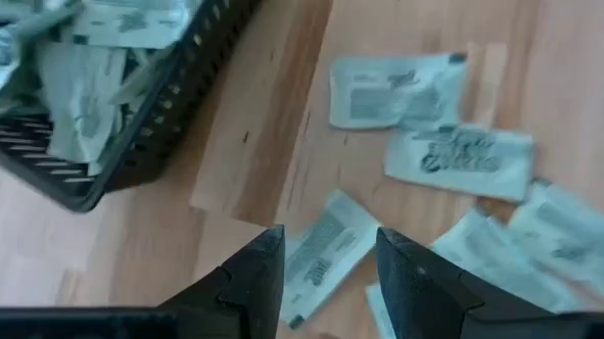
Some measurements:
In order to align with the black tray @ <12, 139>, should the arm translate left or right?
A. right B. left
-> B
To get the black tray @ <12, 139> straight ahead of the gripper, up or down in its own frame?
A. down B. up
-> B
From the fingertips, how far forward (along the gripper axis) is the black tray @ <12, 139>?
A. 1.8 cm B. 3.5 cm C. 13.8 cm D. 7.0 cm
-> B
